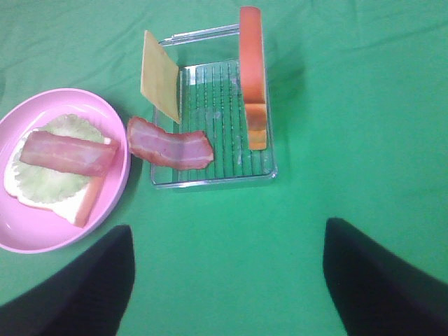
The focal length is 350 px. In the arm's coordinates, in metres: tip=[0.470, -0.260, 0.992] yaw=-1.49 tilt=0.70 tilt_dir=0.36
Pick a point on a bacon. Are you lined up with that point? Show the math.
Bacon: at (185, 150)
Spot straight below the gripper: (273, 258)
Gap right in the picture ≈ -0.101 m
Gap up in the picture ≈ 0.126 m
Picture right, in the arm's axes = (cos(yaw), sin(yaw)) = (cos(-1.49), sin(-1.49)) = (0.081, -0.997)
Picture up, in the arm's axes = (-sin(yaw), cos(yaw)) = (0.997, 0.081)
Move = gap right × picture right + gap up × picture up = -0.101 × (0.081, -0.997) + 0.126 × (0.997, 0.081) = (0.117, 0.111) m
Goal = tip + move = (0.470, -0.260) + (0.117, 0.111) = (0.587, -0.149) m
Distance to move = √(0.117² + 0.111²) = 0.161 m
Lined up (within 0.02 m)? 0.161 ≥ 0.02, so no
